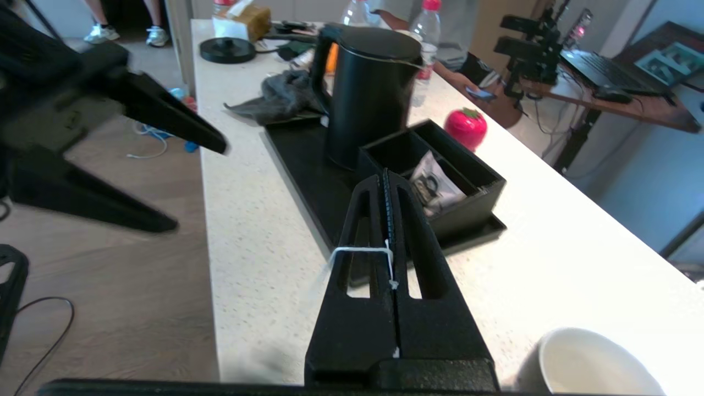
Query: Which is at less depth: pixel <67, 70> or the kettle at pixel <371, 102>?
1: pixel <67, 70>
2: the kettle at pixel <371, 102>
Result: 1
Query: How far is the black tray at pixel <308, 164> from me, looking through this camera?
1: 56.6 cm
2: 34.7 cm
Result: 1
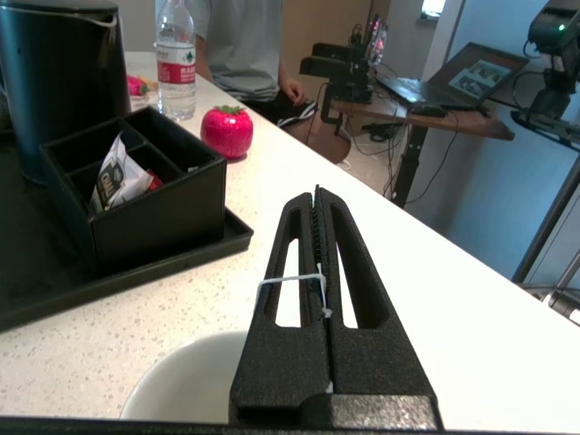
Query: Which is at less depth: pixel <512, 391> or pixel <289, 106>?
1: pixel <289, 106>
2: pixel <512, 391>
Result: 2
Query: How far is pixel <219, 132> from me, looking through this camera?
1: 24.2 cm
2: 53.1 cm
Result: 2
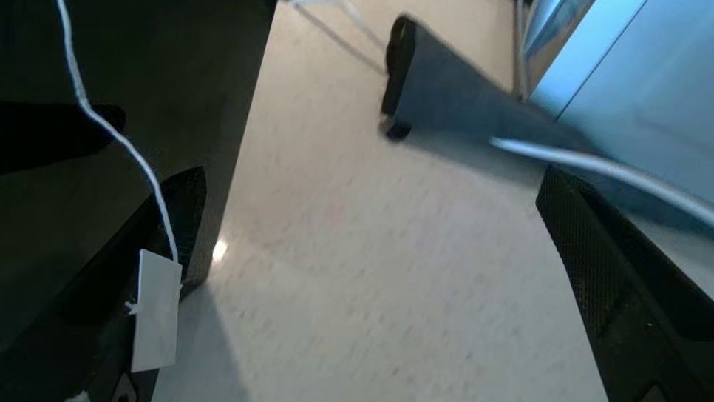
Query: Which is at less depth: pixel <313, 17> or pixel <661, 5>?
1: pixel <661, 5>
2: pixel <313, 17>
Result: 1
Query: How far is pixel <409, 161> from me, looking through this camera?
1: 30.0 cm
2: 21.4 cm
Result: 1
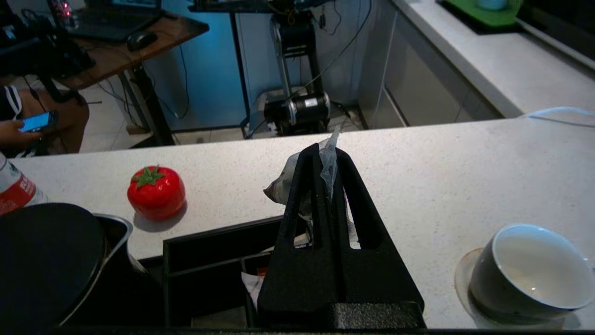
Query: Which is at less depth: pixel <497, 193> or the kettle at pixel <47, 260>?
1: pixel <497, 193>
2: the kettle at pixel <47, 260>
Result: 2
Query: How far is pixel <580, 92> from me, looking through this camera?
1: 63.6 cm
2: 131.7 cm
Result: 1
